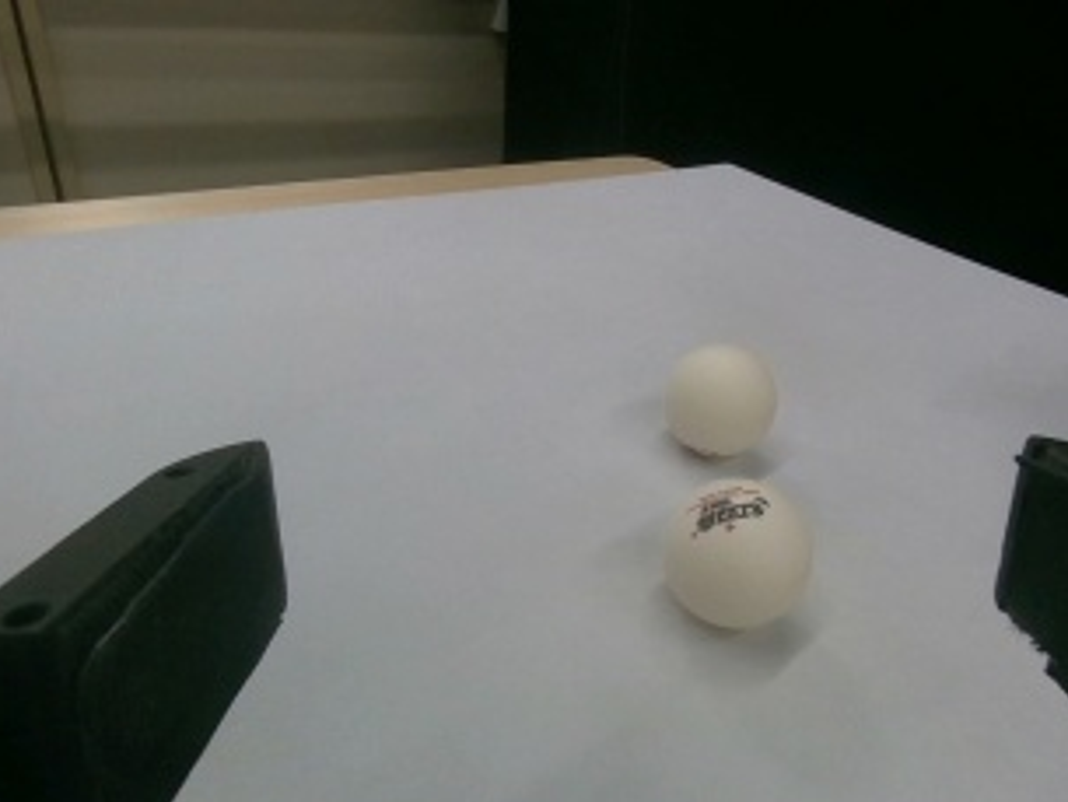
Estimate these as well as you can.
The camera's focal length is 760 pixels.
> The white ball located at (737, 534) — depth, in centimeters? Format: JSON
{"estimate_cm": 19.0}
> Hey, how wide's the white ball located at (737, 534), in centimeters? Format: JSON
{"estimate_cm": 3.7}
